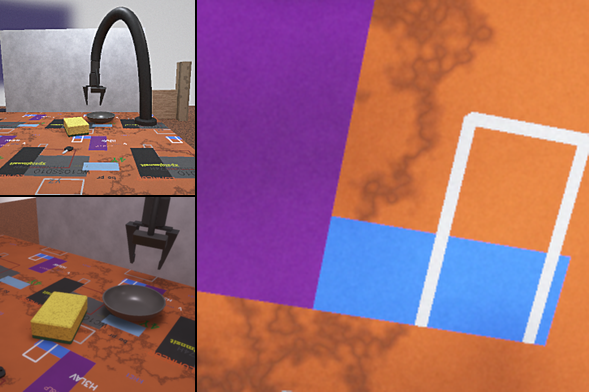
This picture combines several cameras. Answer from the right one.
* **camera-to-spot at (452, 74) distance:** 12 cm
* **est. distance the spot at (464, 245) to the spot at (515, 180):** 2 cm
* **viewer distance to the spot at (450, 130):** 12 cm
* **range to the spot at (312, 93):** 11 cm
* **depth of the spot at (464, 245):** 13 cm
